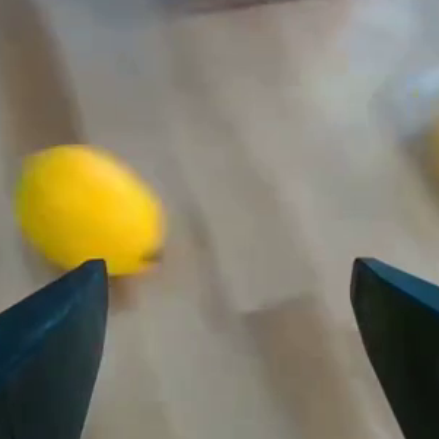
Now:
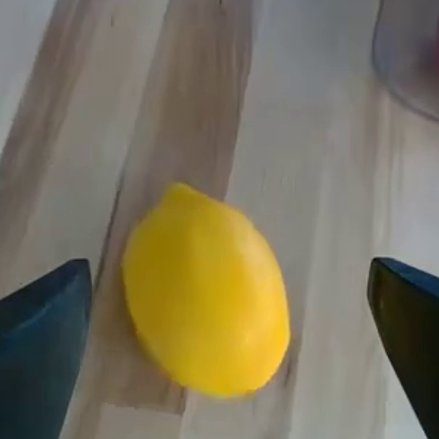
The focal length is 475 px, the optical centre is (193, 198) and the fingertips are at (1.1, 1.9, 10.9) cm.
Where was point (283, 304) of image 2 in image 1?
[143, 188]
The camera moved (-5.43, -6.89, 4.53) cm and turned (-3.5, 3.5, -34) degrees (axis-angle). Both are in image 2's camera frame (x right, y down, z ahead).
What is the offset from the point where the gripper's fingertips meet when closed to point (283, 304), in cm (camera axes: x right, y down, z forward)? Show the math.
Same point in image 1: (143, 188)
Lens distortion: small
Without the rotation = (143, 188) rotated by (3.5, -3.5, 34) degrees = (138, 125)
Shift in y = 125 - 304 = -179 px
Pixels from centre = 125 - 198 = -73 px
Depth = (focal length × move down - pixels from centre × move ahead) / shift = (475 × (-6.89) - (-73) × 4.53) / (-179) = (-3272.75 - (-330.69)) / (-179) = -2942.06 / (-179) = 16.4 cm
Right of the camera = (x - centre x) × depth / focal length = (283 - 193) × 16.4 / 475 = 3.1 cm
Down from the camera = (y - centre y) × depth / focal length = (304 - 198) × 16.4 / 475 = 3.7 cm
Offset = (right, down, depth) - fingertips = (3.1, 3.7, 16.4) - (1.1, 1.9, 10.9) = (2.0, 1.8, 5.5) cm
Would the fingertips close on that exact spot? no
